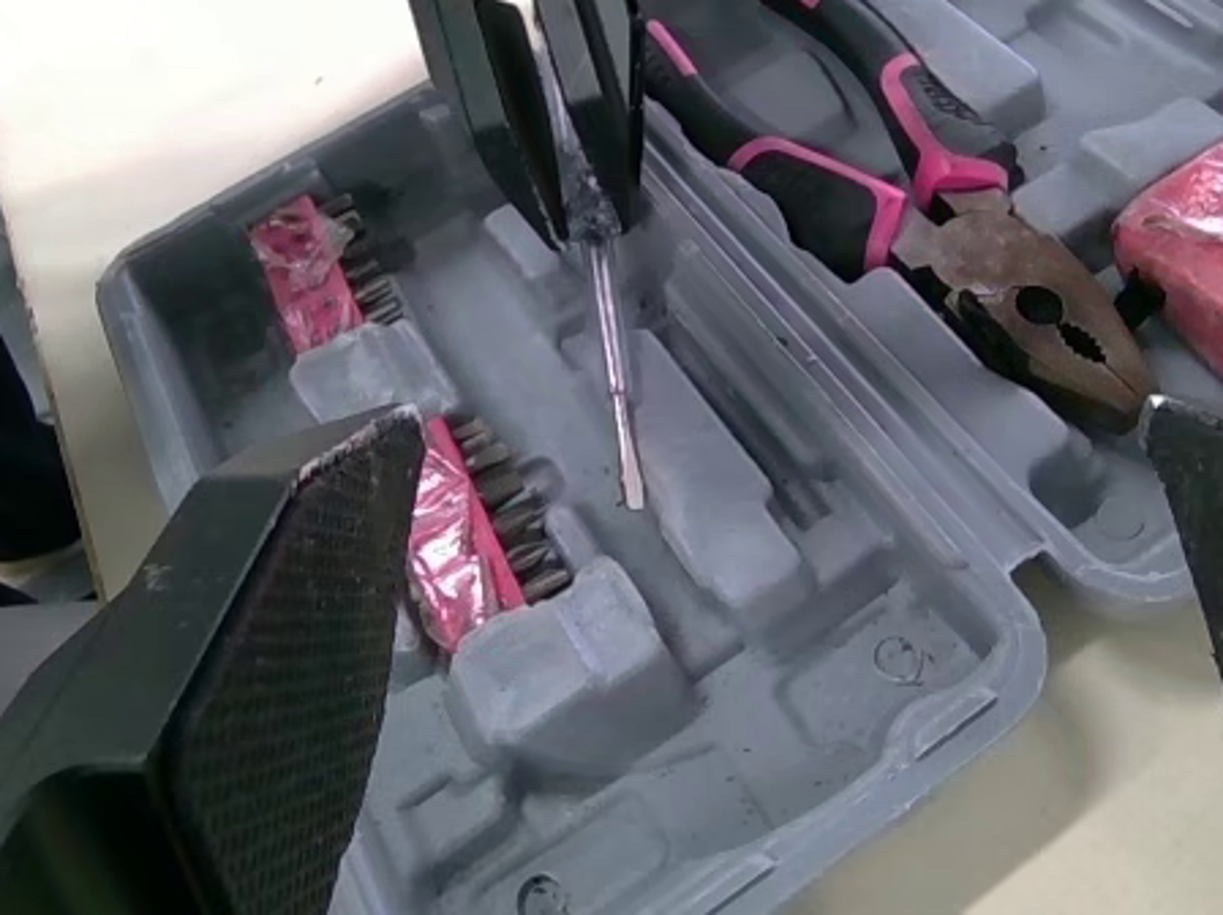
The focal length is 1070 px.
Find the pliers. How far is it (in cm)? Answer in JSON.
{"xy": [1009, 287], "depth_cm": 20.2}
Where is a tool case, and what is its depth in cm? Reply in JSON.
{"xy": [780, 649], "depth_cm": 18.1}
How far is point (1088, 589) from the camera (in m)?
0.17
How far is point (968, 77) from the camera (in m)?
0.23
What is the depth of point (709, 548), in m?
0.18
